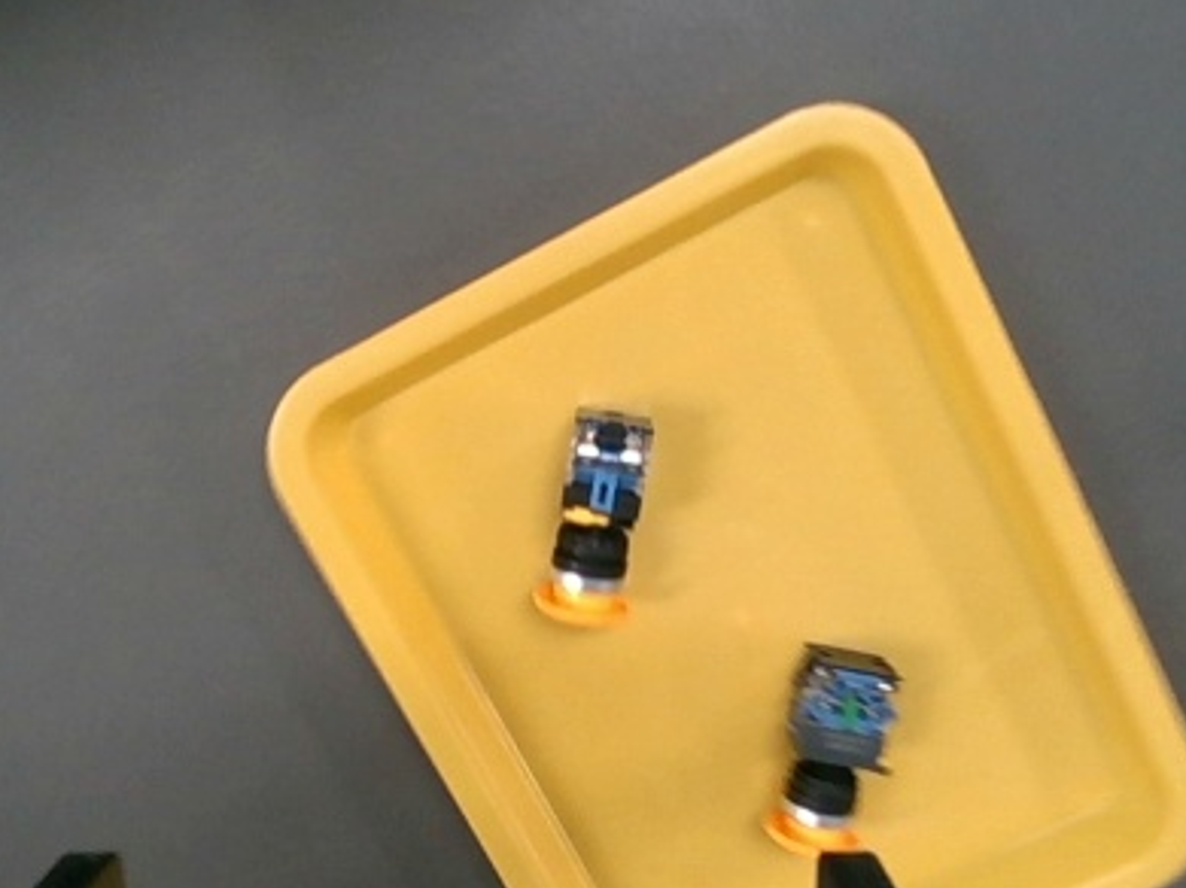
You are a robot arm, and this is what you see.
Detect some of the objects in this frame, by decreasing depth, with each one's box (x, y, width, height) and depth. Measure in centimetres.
small electronic component: [766, 645, 134, 210], 45.2 cm
small electronic component: [532, 408, 122, 218], 43.3 cm

